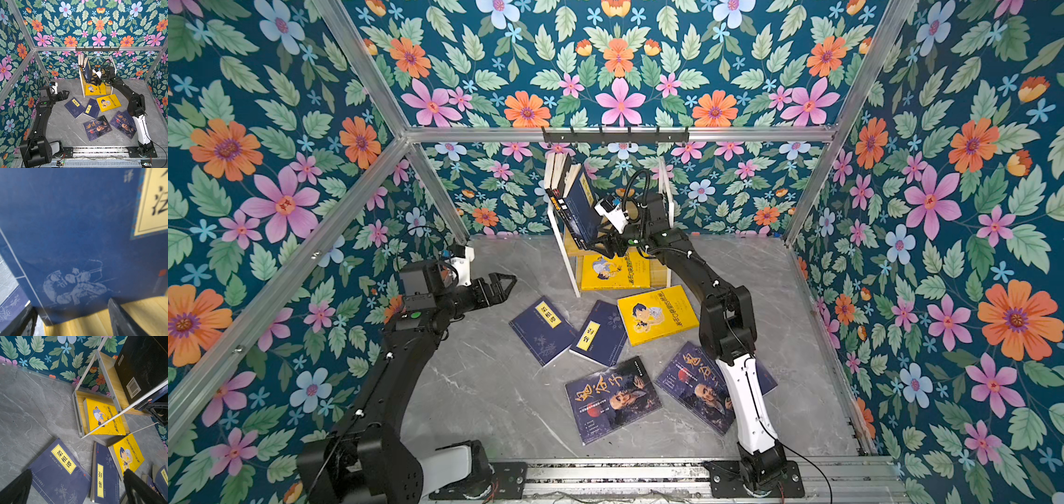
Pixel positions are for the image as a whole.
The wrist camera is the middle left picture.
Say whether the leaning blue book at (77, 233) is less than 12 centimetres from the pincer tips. yes
